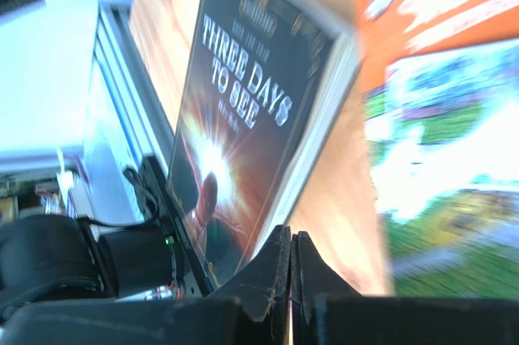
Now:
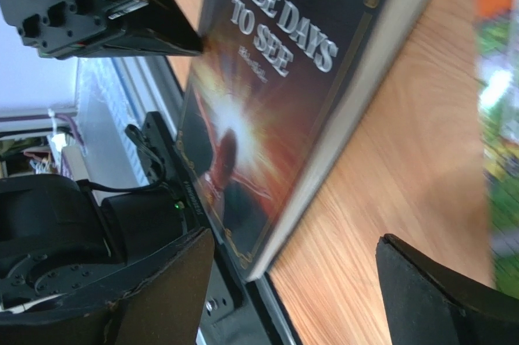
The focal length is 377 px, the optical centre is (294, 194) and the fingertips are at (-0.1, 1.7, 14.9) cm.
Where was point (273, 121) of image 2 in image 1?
[245, 165]
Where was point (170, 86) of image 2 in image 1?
[166, 131]
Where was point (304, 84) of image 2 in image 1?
[269, 133]
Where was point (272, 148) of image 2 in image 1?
[245, 189]
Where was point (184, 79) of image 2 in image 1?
[174, 126]
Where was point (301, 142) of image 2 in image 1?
[267, 184]
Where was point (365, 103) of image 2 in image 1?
[318, 152]
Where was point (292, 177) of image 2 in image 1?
[260, 215]
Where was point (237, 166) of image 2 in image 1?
[217, 204]
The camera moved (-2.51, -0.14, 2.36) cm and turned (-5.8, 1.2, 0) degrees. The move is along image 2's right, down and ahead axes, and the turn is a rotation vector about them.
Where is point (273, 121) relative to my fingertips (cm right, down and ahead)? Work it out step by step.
In image 1: (245, 165)
Lens distortion: small
Without the rotation = (245, 165) rotated by (5.8, -1.2, 0) degrees = (236, 126)
Disparity in x = 236 - 273 = -37 px
Pixels from centre = 236 - 294 = -58 px
Depth = (focal length * move right - pixels from centre * move ahead) / disparity = (377 * (-2.51) - (-58) * 2.36) / (-37) = (-946.27 - (-136.88)) / (-37) = -809.39 / (-37) = 21.9 cm
Right of the camera = (x - centre x) * depth / focal length = (273 - 294) * 21.9 / 377 = -1.2 cm
Down from the camera = (y - centre y) * depth / focal length = (121 - 194) * 21.9 / 377 = -4.2 cm
From the fingertips = (right, down, depth) - fingertips = (-1.2, -4.2, 21.9) - (-0.1, 1.7, 14.9) = (-1.1, -5.9, 7.0) cm
Between the fingers? no
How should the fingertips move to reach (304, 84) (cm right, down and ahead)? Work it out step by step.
In image 1: (269, 133)
Lens distortion: small
Without the rotation = (269, 133) rotated by (5.8, -1.2, 0) degrees = (260, 93)
Disparity in x = 260 - 304 = -44 px
Pixels from centre = 260 - 294 = -34 px
Depth = (focal length * move right - pixels from centre * move ahead) / disparity = (377 * (-2.51) - (-34) * 2.36) / (-44) = (-946.27 - (-80.24)) / (-44) = -866.03 / (-44) = 19.7 cm
Right of the camera = (x - centre x) * depth / focal length = (304 - 294) * 19.7 / 377 = 0.5 cm
Down from the camera = (y - centre y) * depth / focal length = (84 - 194) * 19.7 / 377 = -5.7 cm
From the fingertips = (right, down, depth) - fingertips = (0.5, -5.7, 19.7) - (-0.1, 1.7, 14.9) = (0.6, -7.4, 4.8) cm
Between the fingers? no
